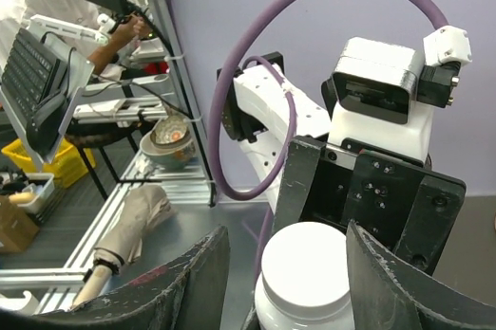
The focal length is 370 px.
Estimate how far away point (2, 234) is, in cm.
188.6
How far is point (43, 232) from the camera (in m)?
2.066
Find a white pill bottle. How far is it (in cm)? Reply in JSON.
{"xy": [301, 294], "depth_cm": 14.1}
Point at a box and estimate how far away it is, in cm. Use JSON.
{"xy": [16, 231], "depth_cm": 195.0}
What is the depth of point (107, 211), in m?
0.927
